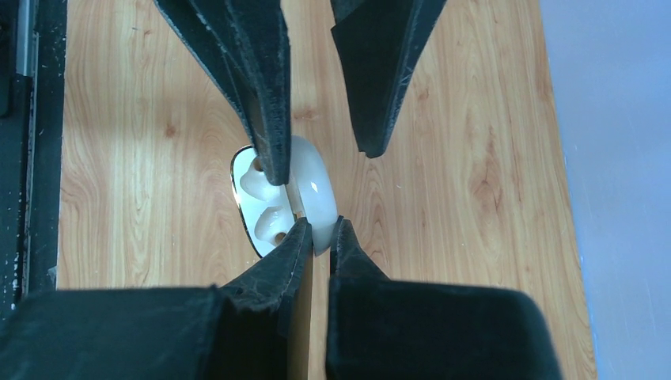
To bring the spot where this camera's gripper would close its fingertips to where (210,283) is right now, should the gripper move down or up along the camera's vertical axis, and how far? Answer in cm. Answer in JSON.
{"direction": "down", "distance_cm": 9.4}

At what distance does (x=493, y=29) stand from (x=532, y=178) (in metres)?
0.25

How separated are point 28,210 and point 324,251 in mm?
426

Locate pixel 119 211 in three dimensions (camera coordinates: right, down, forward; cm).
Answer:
(-24.6, 2.7, 38.9)

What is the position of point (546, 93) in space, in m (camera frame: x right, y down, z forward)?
(0.355, -0.157, 0.558)

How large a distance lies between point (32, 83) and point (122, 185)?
159 millimetres

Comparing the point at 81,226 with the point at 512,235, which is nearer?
the point at 81,226

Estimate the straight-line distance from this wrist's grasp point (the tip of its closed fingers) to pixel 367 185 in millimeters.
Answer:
319

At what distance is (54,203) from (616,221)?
720 mm

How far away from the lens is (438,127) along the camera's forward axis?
0.50 metres

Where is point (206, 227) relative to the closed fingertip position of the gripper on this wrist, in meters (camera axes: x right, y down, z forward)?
(-0.146, 0.030, 0.259)

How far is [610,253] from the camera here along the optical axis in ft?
1.58

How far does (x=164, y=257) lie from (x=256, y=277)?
0.36m

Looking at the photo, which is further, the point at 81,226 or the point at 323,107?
the point at 323,107

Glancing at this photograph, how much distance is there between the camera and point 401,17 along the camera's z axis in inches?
4.11

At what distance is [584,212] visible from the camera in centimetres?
51.8

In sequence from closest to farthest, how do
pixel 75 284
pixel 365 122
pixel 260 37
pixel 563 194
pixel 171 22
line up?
pixel 260 37 < pixel 171 22 < pixel 365 122 < pixel 75 284 < pixel 563 194

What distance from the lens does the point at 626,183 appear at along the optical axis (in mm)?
460

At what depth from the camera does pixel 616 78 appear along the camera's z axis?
0.47 m

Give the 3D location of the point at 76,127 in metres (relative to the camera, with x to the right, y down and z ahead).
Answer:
(-0.297, -0.070, 0.390)

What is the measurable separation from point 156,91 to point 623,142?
622mm

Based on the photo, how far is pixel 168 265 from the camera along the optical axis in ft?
1.29

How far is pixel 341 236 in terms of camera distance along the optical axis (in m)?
0.12

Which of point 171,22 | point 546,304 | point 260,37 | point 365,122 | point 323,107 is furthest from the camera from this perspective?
point 546,304

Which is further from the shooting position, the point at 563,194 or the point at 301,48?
the point at 563,194

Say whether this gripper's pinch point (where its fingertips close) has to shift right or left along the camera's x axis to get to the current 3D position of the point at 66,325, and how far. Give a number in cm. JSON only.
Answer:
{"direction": "left", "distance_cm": 2.0}

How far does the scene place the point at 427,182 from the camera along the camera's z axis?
0.48m
